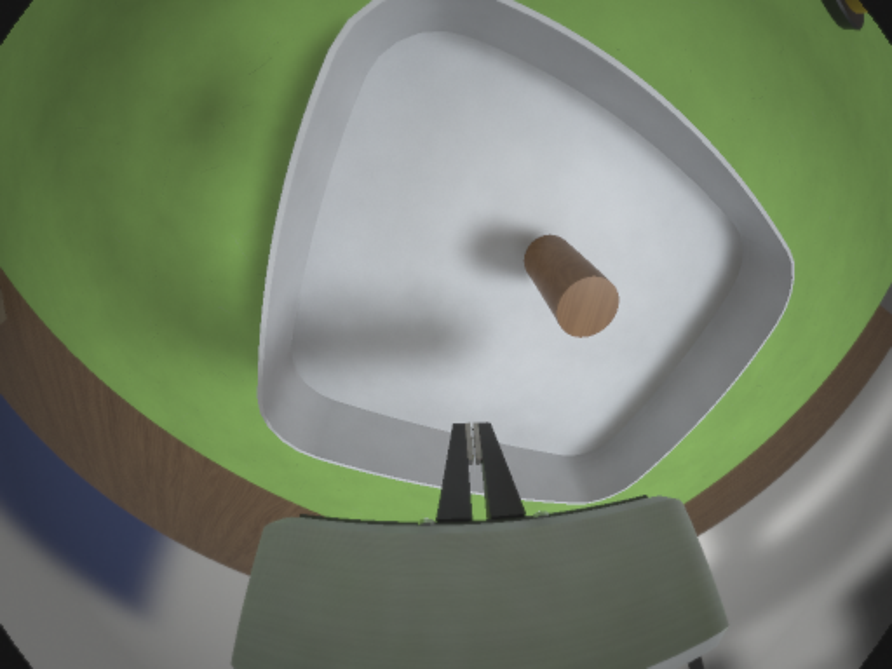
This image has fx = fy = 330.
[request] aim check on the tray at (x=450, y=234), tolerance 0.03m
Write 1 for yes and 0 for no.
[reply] 0
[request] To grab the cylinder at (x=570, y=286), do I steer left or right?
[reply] Pretty sure it's right.
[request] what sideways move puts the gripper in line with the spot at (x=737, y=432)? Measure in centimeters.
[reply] That's 33.9cm to the right.
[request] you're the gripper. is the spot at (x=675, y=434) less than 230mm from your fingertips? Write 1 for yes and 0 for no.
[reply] 1
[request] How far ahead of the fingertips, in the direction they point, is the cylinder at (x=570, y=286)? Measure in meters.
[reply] Approximately 0.007m.
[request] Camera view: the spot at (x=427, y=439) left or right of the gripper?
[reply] Should be left.
